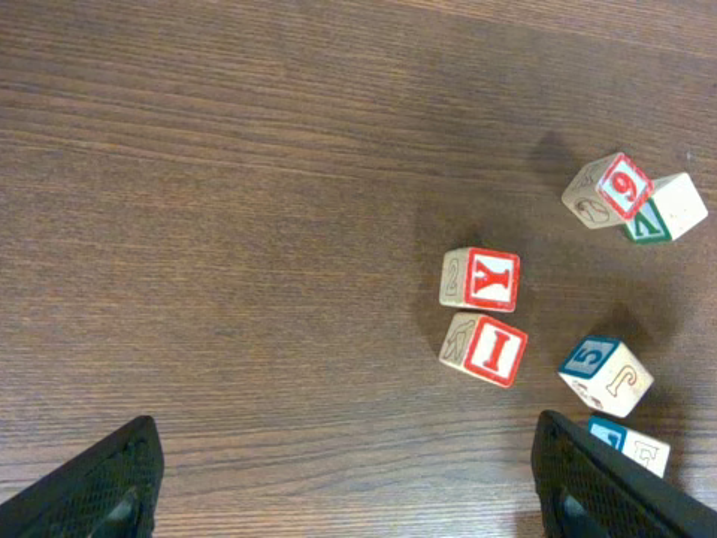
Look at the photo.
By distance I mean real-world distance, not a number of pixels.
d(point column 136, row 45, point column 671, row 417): 382 mm
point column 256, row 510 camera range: 245 mm
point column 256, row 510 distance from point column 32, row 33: 263 mm
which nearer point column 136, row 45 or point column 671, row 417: Point column 136, row 45
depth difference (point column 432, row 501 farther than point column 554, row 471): 182 mm
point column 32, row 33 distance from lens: 234 mm
